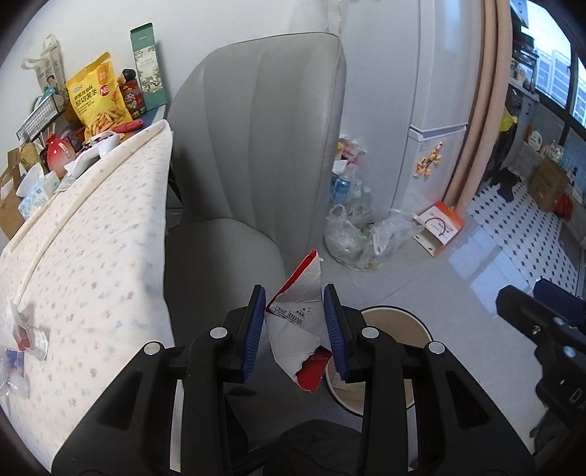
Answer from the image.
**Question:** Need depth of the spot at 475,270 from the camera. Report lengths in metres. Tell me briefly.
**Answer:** The spot at 475,270 sits about 0.883 metres away.

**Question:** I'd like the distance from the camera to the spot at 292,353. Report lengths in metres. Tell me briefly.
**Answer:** Looks like 0.105 metres.

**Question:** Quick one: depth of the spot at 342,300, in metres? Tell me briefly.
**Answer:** I'd estimate 0.886 metres.

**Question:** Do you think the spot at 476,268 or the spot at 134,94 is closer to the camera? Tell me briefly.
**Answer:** It looks like the spot at 134,94 is nearer.

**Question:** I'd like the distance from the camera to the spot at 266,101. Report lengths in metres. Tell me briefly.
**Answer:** I'd say 0.369 metres.

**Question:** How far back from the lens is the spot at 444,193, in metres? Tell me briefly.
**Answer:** 1.047 metres.

